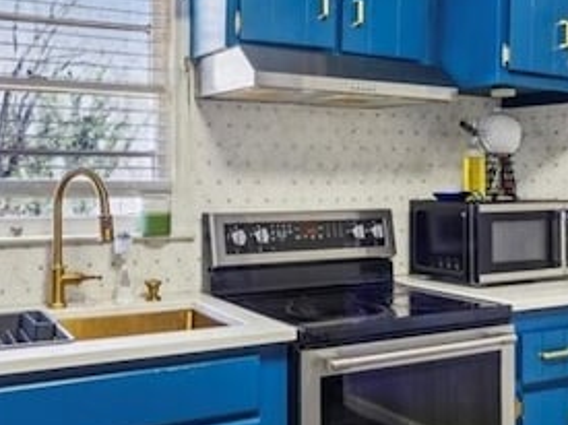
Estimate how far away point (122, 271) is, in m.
2.25
